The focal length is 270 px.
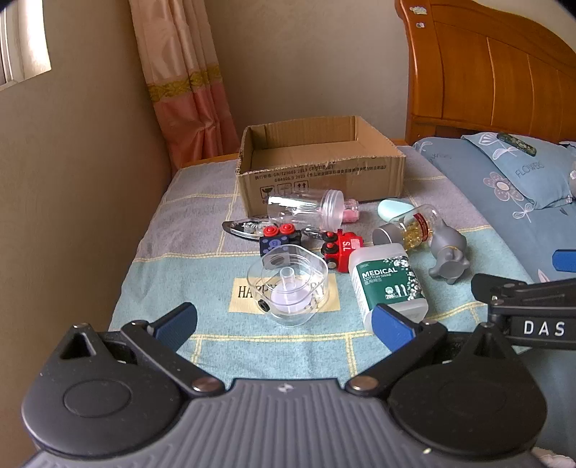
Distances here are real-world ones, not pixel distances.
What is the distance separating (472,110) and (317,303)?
951 millimetres

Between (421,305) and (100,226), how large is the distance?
0.594 meters

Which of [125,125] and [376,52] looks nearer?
[125,125]

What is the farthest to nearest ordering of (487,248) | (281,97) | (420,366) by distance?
(281,97), (487,248), (420,366)

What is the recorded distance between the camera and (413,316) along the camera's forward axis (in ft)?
0.690

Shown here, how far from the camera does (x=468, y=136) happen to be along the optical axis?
2.417ft

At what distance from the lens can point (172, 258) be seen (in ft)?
1.103

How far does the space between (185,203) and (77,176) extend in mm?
253

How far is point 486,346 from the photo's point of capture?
0.231 feet

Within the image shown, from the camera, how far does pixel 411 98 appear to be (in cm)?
75.9

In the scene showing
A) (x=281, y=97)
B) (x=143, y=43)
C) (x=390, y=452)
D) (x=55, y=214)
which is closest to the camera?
(x=390, y=452)

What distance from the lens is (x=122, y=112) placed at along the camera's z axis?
53.5 centimetres

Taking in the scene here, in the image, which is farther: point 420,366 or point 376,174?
point 376,174

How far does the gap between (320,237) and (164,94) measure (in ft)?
2.073

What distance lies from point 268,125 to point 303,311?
0.406m

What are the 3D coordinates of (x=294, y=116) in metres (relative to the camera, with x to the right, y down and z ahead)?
(0.037, -0.485, 0.967)

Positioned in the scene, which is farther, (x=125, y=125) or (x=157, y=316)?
(x=125, y=125)

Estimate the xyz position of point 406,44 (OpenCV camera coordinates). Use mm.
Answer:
(450, -726, 716)

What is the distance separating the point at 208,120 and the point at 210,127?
0.072ft

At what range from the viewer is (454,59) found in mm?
624

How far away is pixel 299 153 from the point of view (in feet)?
1.683

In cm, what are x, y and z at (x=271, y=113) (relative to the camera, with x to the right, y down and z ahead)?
(-5.2, -49.8, 96.4)

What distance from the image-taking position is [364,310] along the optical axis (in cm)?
22.4
